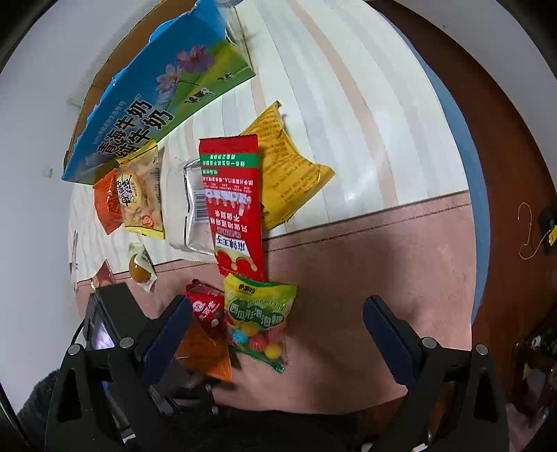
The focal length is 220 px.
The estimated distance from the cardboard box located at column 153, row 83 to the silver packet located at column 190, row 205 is 13.3 centimeters.
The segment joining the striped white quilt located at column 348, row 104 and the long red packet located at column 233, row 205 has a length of 12.7 centimeters.
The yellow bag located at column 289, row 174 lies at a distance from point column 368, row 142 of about 6.7 centimeters.
